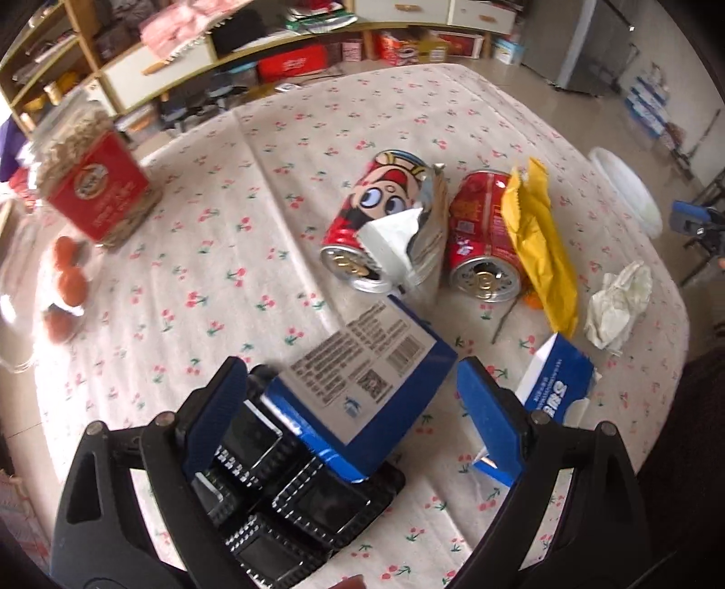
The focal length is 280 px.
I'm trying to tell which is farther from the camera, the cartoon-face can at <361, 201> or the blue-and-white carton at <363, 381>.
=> cartoon-face can
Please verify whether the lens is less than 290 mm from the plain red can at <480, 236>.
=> yes
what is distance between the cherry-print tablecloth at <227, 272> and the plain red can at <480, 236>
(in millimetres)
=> 175
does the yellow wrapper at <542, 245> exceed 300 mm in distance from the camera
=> no
